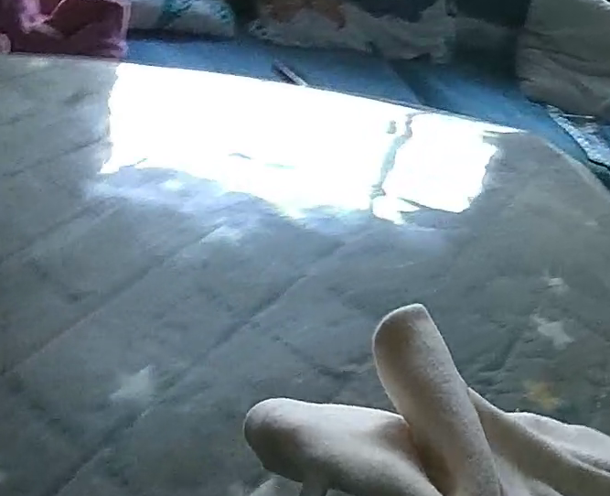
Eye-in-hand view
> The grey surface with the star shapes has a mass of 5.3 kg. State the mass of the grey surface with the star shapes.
5.3 kg
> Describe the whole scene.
A glossy grey surface with diagonal lines and a few star shapes fills most of the view, with a bright white reflection near its far edge. Two pale, cloth-covered fingers reach in from the bottom. Blue material and assorted fabric-like items in pink, white and other colours lie beyond the surface.
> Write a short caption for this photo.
Cloth-covered fingers over a shiny grey surface
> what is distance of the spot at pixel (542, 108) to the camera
179.2cm
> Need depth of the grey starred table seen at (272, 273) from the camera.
34.6cm
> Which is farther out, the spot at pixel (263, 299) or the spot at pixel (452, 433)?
The spot at pixel (263, 299)
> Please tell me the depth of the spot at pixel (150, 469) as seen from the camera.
23.3cm
